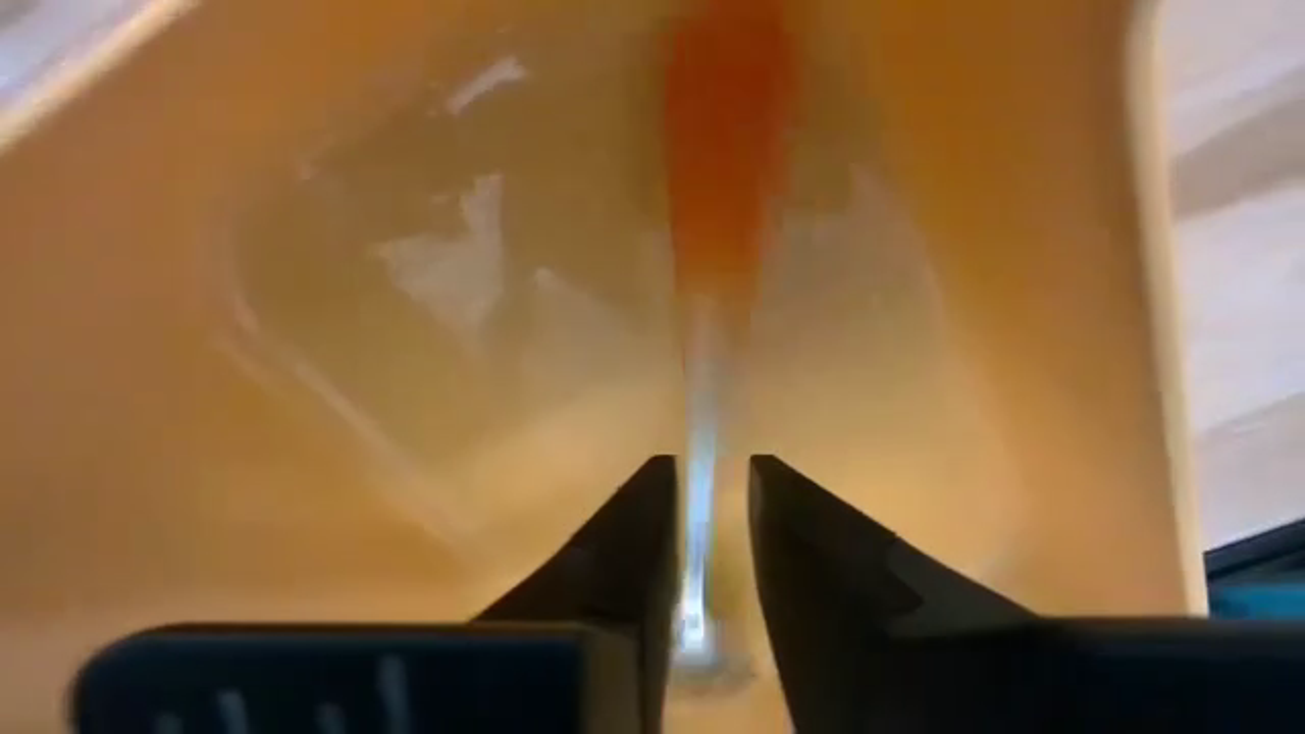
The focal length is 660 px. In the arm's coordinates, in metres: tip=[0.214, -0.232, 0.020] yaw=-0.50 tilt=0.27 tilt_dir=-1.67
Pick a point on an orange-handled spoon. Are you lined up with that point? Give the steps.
Orange-handled spoon: pixel (718, 184)
Going straight down, the gripper lands at: (690, 379)
Error right in the image: about 0.003 m
Error up in the image: about 0.040 m
Image right, in the arm's axes = (cos(yaw), sin(yaw)) = (cos(-0.50), sin(-0.50)) = (0.878, -0.479)
Image up, in the arm's axes = (-sin(yaw), cos(yaw)) = (0.479, 0.878)
Move = error right * image right + error up * image up = 0.003 * (0.878, -0.479) + 0.040 * (0.479, 0.878) = (0.022, 0.034) m
New position = tip + move = (0.214, -0.232) + (0.022, 0.034) = (0.236, -0.198) m
Distance to move = sqrt(0.022^2 + 0.034^2) = 0.040 m
Lined up (within 0.02 m)? 0.040 >= 0.02, so no
